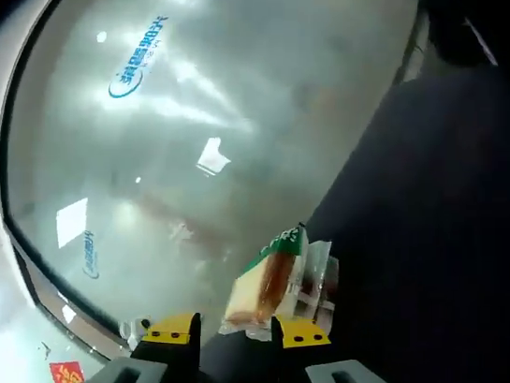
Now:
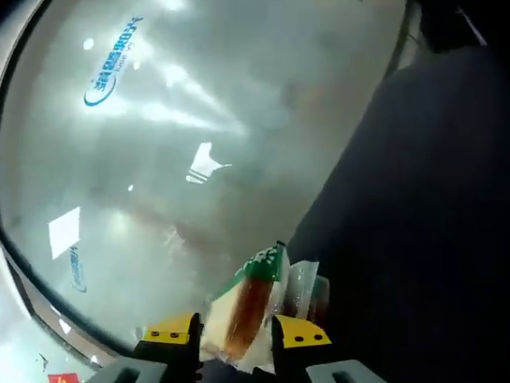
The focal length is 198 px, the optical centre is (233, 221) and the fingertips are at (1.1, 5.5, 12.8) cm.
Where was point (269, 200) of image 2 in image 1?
[277, 198]
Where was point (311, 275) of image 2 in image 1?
[324, 254]
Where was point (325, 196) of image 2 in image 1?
[330, 198]
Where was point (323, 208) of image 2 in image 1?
[328, 210]
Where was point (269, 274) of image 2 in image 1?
[292, 249]
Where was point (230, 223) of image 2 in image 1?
[239, 218]
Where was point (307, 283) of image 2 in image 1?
[321, 261]
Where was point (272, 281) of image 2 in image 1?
[295, 255]
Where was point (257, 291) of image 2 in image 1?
[282, 264]
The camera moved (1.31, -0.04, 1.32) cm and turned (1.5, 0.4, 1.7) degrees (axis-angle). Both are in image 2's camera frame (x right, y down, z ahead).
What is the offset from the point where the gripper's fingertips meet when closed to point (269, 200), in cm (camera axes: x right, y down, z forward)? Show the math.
Match in image 1: (277, 198)
Lens distortion: small
With the camera's turn undone = (277, 198) rotated by (-1.5, -0.4, -1.7) degrees = (275, 202)
Parallax in x = 275 - 269 = 6 px, too small to triangulate
Depth by eye ≈ 36.8 cm
Right of the camera = (x - centre x) · depth / focal length = (269 - 233) · 36.8 / 198 = 6.7 cm
Down from the camera = (y - centre y) · depth / focal length = (200 - 221) · 36.8 / 198 = -3.9 cm
From the fingertips = (right, down, depth) - fingertips = (6.7, -3.9, 36.8) - (1.1, 5.5, 12.8) = (5.6, -9.4, 24.0) cm
If I closed now, would that point be between the fingertips? no
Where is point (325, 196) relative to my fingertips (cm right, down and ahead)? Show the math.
Match in image 1: (330, 198)
Lens distortion: small
With the camera's turn undone = (330, 198) rotated by (-1.5, -0.4, -1.7) degrees = (327, 200)
Parallax in y = 200 - 196 = 4 px, too small to triangulate
Depth by eye ≈ 31.3 cm
Right of the camera ≈ 15.7 cm
Down from the camera ≈ -4.3 cm
From the fingertips = (right, down, depth) - fingertips = (15.7, -4.3, 31.3) - (1.1, 5.5, 12.8) = (14.6, -9.8, 18.5) cm
If I closed now, would that point be between the fingertips? no
